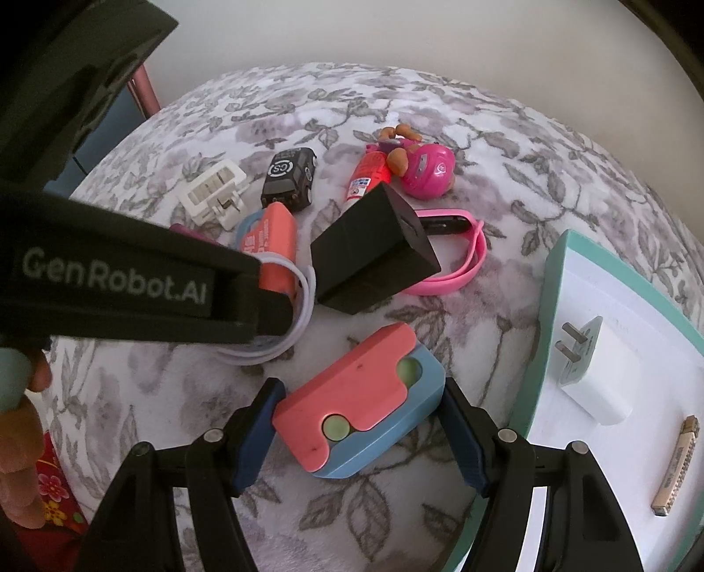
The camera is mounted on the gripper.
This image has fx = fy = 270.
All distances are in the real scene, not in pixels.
Give an estimate of the distance between the spot at pixel (365,97) and the spot at pixel (155,169). Answer in a sentence.
The distance from the spot at pixel (365,97) to the spot at pixel (155,169) is 28.0 cm.

Is the spot at pixel (258,164) more in the foreground than the spot at pixel (365,97)? Write 1 for yes and 0 for no.
1

The spot at pixel (407,268) or the spot at pixel (462,222): which one is farther away from the camera? Answer in a sentence.
Of the spot at pixel (407,268) and the spot at pixel (462,222), the camera is farther from the spot at pixel (462,222).

please estimate depth for the spot at pixel (376,281)
Answer in a sentence.
The camera sees the spot at pixel (376,281) at a depth of 10.9 cm.

Judge whether the spot at pixel (155,169) lies more than 40 cm away from the camera. Write 1 for yes and 0 for no.
0

